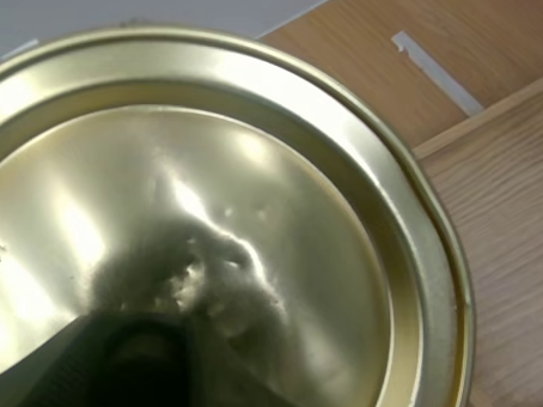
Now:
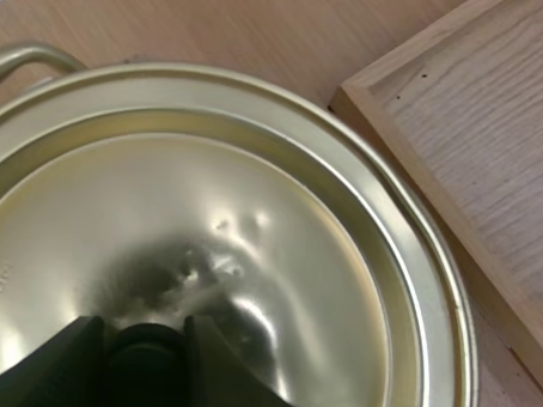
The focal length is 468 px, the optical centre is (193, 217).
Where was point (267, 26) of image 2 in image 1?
hidden
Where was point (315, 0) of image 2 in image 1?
hidden
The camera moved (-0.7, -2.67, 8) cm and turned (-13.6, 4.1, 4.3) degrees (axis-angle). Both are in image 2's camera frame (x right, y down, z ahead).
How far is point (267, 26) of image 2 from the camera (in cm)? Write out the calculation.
Match in image 1: hidden, so can't triangulate
Depth by eye ≈ 22.8 cm
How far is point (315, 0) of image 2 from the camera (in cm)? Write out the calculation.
Match in image 1: hidden, so can't triangulate
Depth by eye ≈ 22.7 cm
